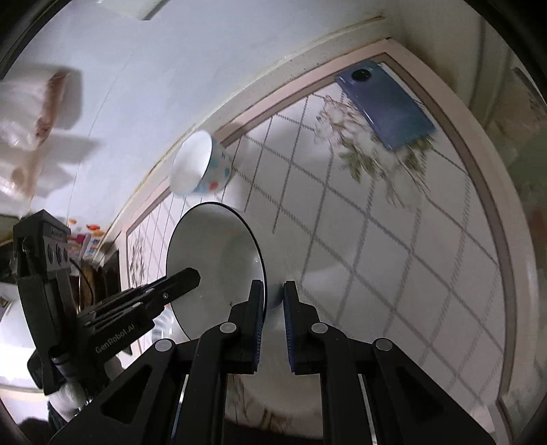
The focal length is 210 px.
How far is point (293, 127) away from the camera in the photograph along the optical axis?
279 millimetres

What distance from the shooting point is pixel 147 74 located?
0.216 metres

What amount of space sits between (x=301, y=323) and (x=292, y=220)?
18.9cm

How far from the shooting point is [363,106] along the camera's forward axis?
0.722 feet

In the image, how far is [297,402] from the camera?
218mm

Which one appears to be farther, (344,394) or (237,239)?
(237,239)

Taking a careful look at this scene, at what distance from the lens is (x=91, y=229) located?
23.26 inches

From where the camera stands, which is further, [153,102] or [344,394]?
[153,102]

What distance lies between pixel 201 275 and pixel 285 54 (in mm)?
342

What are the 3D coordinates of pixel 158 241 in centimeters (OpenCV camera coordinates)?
(-26.8, 2.0, 44.9)

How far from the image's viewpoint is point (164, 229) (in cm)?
43.8

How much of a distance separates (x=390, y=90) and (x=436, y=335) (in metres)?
0.297

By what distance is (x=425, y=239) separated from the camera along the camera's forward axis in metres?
0.174

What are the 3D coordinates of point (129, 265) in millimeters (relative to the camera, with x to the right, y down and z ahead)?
(-461, 105, 566)

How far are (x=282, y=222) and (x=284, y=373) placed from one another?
0.204 meters

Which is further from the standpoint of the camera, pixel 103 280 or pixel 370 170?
pixel 103 280

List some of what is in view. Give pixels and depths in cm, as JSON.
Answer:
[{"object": "blue phone", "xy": [386, 105], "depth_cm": 20.2}]

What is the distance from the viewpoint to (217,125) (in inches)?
14.29
